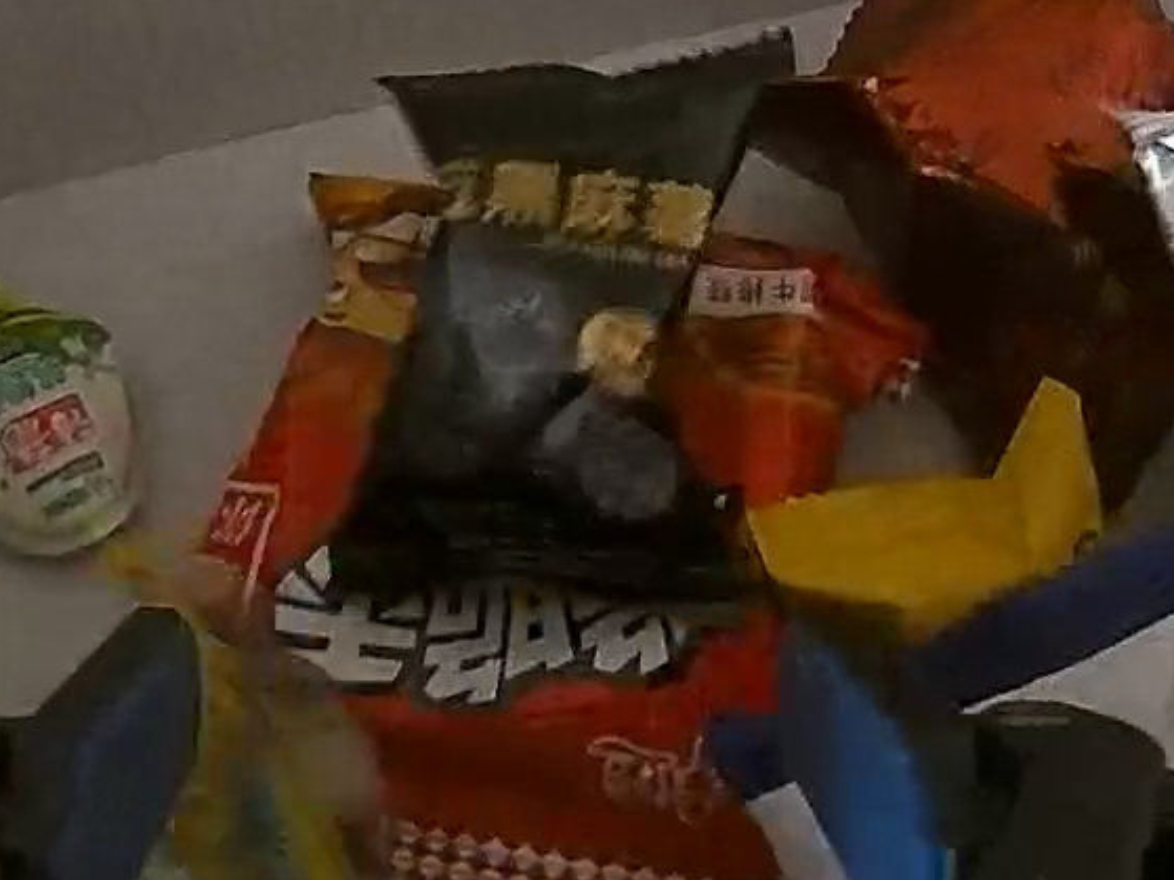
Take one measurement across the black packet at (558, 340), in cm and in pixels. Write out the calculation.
Physical size: about 6.7 cm
Edge pixels: (536, 580), (584, 68)
Size in pixels = sqrt((584 - 536)^2 + (580 - 68)^2) = 514 px
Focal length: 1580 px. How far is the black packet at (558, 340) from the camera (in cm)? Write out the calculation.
Distance from the camera = focal length * physical size / size in pixels = 1580 * 6.7 / 514 = 20.6 cm
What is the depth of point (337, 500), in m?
0.213
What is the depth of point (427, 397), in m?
0.197
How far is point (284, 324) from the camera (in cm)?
25.5
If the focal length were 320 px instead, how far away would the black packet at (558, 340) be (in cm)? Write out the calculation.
Distance from the camera = focal length * physical size / size in pixels = 320 * 6.7 / 514 = 4.2 cm
